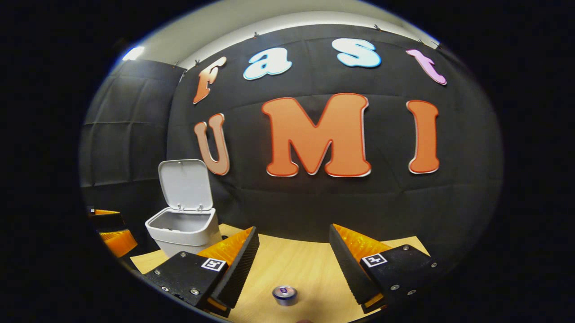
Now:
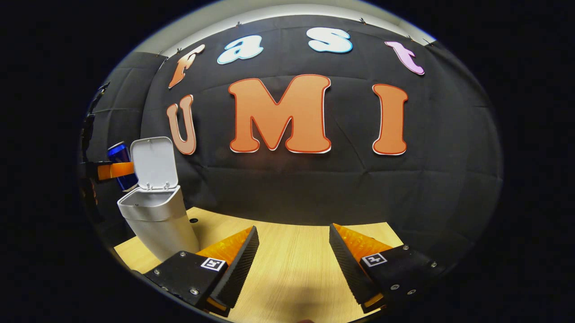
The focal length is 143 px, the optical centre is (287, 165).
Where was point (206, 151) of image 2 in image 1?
[239, 172]
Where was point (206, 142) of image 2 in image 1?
[239, 164]
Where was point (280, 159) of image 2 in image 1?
[319, 182]
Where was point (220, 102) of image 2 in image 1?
[252, 121]
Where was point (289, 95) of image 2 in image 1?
[327, 116]
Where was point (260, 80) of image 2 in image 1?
[296, 100]
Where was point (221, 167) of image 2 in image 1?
[257, 188]
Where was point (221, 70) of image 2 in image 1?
[249, 86]
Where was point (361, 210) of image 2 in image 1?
[394, 228]
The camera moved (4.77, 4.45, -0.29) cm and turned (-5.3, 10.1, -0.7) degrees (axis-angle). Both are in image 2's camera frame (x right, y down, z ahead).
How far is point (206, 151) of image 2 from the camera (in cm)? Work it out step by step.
In image 1: (239, 172)
Lens distortion: too large to triangulate
Depth by eye ≈ 53.2 cm
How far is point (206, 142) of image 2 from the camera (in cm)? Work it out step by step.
In image 1: (239, 164)
Lens distortion: too large to triangulate
Depth by eye ≈ 52.0 cm
